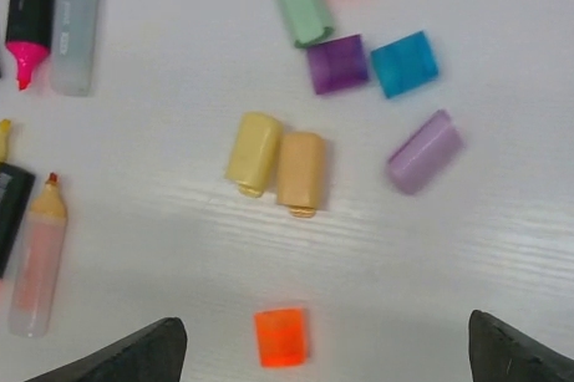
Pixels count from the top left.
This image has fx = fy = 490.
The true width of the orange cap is 2.8 cm.
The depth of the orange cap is 27.0 cm.
